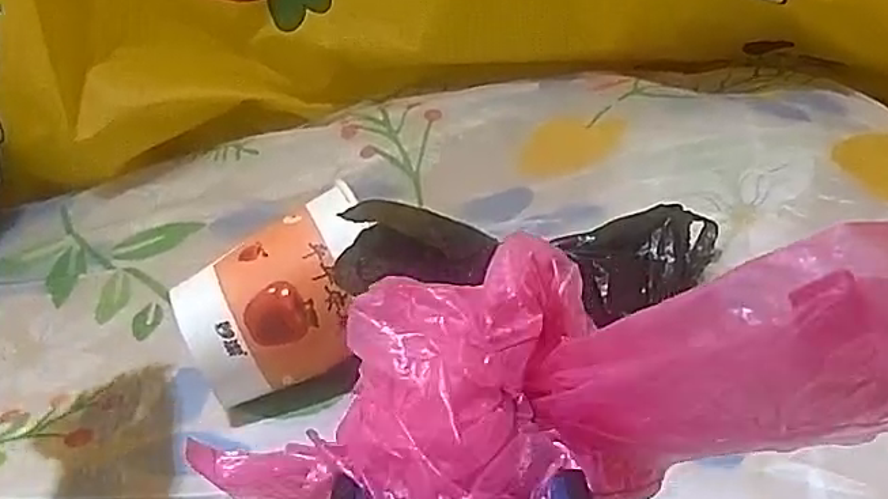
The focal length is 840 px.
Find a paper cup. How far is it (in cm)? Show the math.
Location: (261, 316)
Edges: (247, 238), (334, 368)
Size in pixels = sqrt((334 - 247)^2 + (368 - 238)^2) = 156 px
Physical size: about 5.9 cm
Distance = focal length * physical size / size in pixels = 840 * 5.9 / 156 = 31.8 cm
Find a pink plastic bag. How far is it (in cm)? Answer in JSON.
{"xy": [488, 389], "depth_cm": 11.3}
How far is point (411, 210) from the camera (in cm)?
28.9
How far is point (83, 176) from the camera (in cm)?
53.4
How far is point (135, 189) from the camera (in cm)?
52.7
